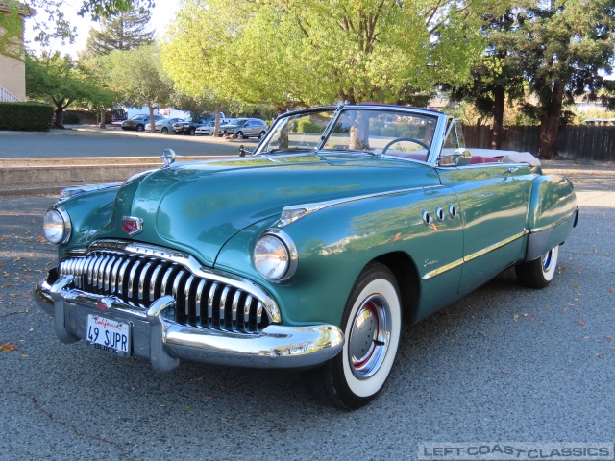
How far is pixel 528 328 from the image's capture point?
455 centimetres

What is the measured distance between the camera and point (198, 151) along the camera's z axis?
25.1 meters

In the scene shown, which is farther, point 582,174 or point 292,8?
point 582,174

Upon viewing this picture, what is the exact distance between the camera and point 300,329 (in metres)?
2.67

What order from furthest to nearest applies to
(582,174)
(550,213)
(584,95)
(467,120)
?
(467,120) > (584,95) > (582,174) > (550,213)

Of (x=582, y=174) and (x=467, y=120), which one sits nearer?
(x=582, y=174)

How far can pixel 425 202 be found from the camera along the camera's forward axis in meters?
3.62

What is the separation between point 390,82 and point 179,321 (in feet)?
42.9

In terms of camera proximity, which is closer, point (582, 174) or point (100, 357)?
point (100, 357)

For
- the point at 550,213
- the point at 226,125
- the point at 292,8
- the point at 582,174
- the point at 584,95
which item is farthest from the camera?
the point at 226,125

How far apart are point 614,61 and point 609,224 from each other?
18.2m

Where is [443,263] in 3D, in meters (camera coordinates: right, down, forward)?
(0.82, 0.20, 3.67)

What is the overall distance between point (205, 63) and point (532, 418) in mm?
15640

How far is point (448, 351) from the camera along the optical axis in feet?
13.3

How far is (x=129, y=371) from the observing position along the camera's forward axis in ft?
11.9

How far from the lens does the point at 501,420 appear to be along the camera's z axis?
3.09m

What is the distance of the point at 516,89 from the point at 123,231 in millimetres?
26172

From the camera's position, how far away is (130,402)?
3.21m

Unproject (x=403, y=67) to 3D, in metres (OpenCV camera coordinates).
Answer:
(2.34, -3.99, 14.88)

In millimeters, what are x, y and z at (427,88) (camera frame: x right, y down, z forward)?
(3388, -4014, 17203)

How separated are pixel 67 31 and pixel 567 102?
2231 cm

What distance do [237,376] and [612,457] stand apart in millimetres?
1975

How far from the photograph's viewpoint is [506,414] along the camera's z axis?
124 inches
